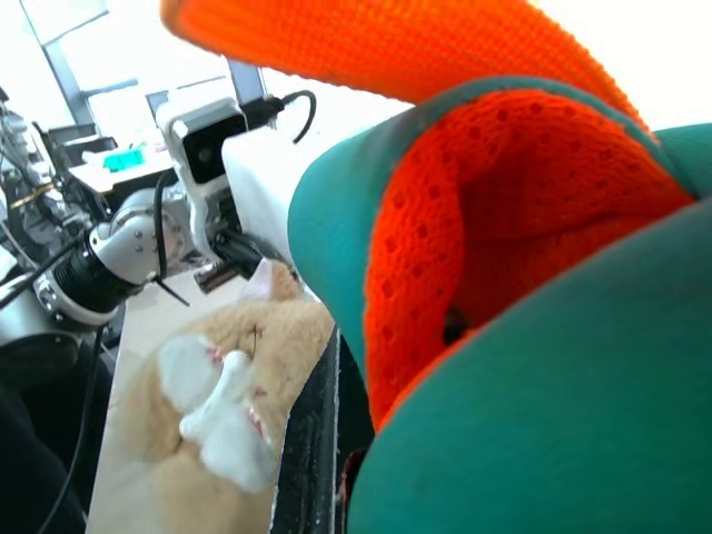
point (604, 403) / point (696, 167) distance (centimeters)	4.0
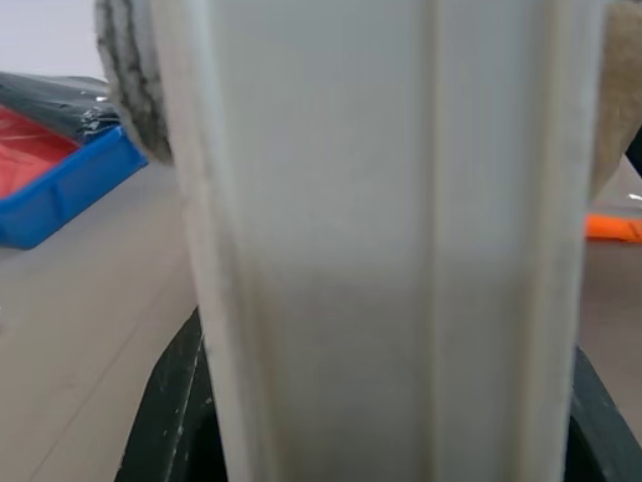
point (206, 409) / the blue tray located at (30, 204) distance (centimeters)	48.4
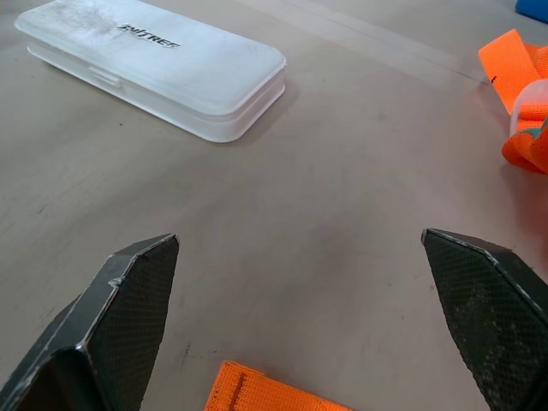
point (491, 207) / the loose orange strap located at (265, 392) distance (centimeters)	14.7
